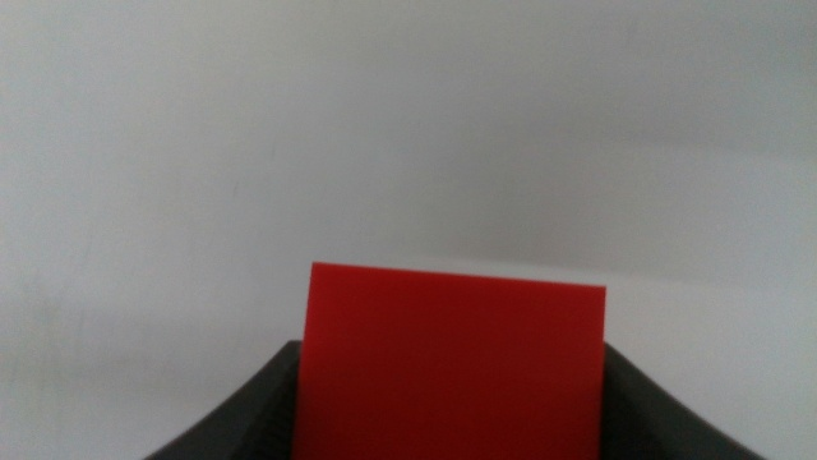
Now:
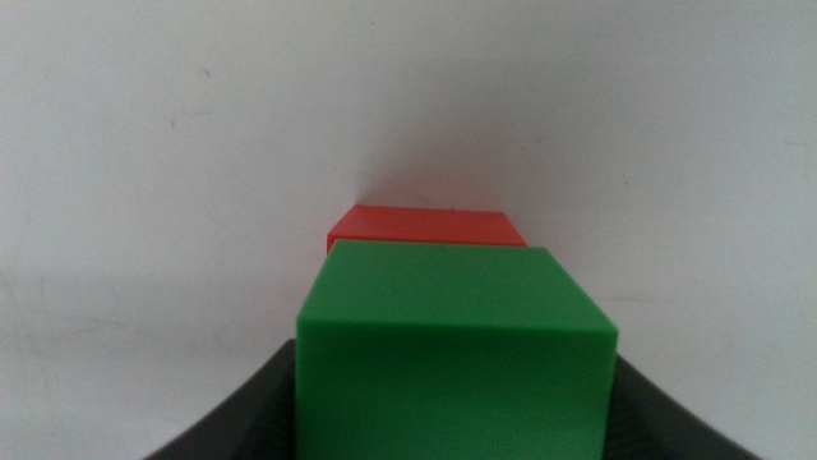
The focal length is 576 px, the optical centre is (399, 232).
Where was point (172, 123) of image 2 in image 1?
[234, 189]
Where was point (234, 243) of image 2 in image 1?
[267, 297]
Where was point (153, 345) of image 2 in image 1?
[172, 389]
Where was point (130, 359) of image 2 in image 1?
[146, 401]
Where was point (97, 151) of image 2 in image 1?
[165, 205]
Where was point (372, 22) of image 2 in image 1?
[412, 128]
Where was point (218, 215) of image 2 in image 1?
[258, 271]
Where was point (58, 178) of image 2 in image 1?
[124, 224]
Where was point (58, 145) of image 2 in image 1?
[132, 197]
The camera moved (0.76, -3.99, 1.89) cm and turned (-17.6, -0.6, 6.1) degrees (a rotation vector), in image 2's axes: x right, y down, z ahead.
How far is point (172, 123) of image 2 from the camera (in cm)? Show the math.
Match in image 1: (234, 189)
Lens distortion: small
With the camera's turn undone = (234, 189) rotated by (17.6, 0.6, -6.1) degrees = (216, 21)
Parallax in y = 21 - 123 = -102 px
Pixels from centre = 21 - 232 = -211 px
Depth = (focal length * move down - pixels from centre * move ahead) / parallax = (576 * (-3.99) - (-211) * 1.89) / (-102) = (-2298.24 - (-398.79)) / (-102) = -1899.45 / (-102) = 18.6 cm
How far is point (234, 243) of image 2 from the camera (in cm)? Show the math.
Match in image 1: (267, 297)
Lens distortion: small
With the camera's turn undone = (267, 297) rotated by (17.6, 0.6, -6.1) degrees = (270, 132)
Parallax in y = 132 - 243 = -111 px
Pixels from centre = 132 - 232 = -100 px
Depth = (focal length * move down - pixels from centre * move ahead) / parallax = (576 * (-3.99) - (-100) * 1.89) / (-111) = (-2298.24 - (-189)) / (-111) = -2109.24 / (-111) = 19.0 cm
